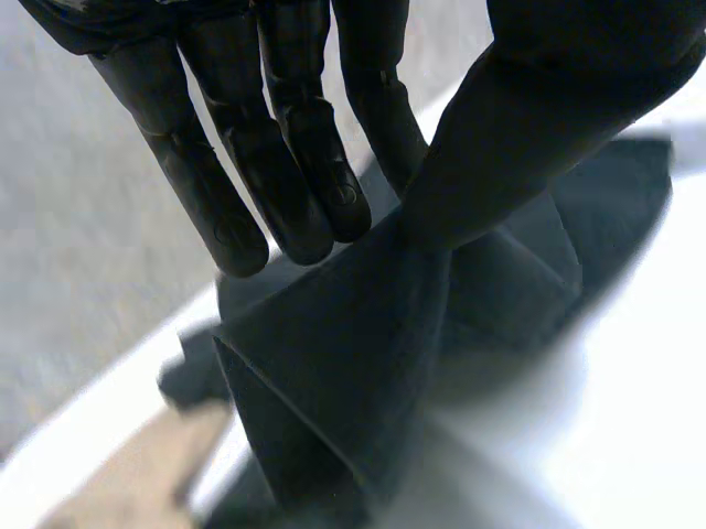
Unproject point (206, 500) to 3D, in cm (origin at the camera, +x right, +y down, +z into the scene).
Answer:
(-10.7, 16.9, 31.2)

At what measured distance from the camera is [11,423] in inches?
25.05

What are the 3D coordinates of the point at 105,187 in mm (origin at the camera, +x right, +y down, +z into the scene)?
(-364, -118, 630)

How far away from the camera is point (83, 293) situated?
64.6 centimetres

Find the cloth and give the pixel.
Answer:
(330, 375)

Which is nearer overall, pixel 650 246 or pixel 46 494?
pixel 650 246

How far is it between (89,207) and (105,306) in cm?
15.3

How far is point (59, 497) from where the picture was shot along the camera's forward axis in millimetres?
430

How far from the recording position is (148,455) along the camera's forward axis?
15.71 inches

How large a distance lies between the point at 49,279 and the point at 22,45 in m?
0.310

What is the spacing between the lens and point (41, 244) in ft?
1.990

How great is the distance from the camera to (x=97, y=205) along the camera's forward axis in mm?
630

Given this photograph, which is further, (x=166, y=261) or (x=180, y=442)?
(x=166, y=261)

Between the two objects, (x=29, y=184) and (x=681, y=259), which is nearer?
(x=681, y=259)

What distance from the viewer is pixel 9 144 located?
0.566 metres

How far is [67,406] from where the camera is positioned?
0.613 m

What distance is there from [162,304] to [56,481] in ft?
0.971

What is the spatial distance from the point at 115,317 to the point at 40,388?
14.5 cm
